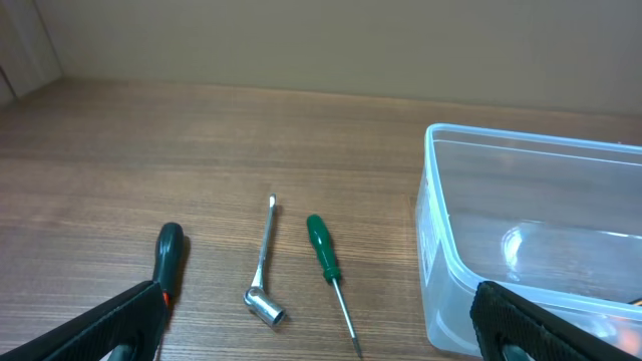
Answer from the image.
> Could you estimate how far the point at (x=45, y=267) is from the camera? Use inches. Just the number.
11.0
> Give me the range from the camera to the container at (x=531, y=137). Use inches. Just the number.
11.7
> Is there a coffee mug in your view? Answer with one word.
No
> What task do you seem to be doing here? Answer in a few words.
Putting tools into a bin
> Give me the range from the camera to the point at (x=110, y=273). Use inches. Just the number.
10.9
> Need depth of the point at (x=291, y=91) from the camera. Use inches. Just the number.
23.4
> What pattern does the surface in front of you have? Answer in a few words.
Brown wood grain
